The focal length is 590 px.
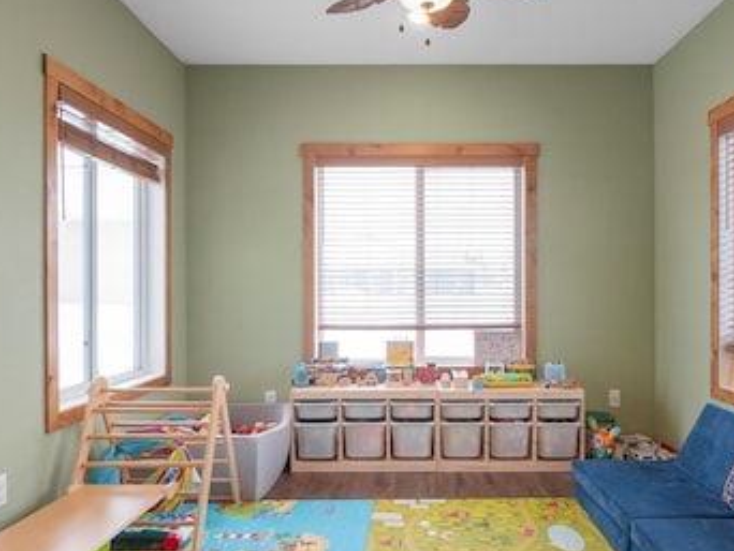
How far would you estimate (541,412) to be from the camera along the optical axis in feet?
13.1

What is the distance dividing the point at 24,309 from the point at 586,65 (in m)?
3.99

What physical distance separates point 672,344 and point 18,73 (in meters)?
4.11

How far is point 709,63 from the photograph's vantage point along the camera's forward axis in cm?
352

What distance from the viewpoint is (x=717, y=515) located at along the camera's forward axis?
7.97ft

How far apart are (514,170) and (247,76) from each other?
7.04 ft

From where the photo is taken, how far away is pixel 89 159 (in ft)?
11.5

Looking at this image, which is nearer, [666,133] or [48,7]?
[48,7]

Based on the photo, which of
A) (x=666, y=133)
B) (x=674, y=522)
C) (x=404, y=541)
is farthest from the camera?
(x=666, y=133)

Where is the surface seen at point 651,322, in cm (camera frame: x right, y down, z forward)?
(217, 36, 430)

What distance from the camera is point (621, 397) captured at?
4.30 meters

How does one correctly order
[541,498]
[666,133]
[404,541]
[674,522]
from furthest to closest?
[666,133] > [541,498] > [404,541] > [674,522]

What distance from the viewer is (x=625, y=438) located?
13.4 feet

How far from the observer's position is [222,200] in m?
4.60

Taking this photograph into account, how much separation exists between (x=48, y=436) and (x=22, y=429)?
20cm

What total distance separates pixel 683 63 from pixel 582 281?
1643 mm

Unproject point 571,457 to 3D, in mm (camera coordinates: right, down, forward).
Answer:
(1450, 1282, 3981)

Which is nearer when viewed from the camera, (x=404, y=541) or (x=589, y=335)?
(x=404, y=541)

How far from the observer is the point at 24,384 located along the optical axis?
107 inches

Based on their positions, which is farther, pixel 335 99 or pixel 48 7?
pixel 335 99

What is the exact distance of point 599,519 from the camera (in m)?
2.90

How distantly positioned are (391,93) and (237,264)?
175cm

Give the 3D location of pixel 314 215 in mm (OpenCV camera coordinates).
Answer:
(-376, -450, 4560)
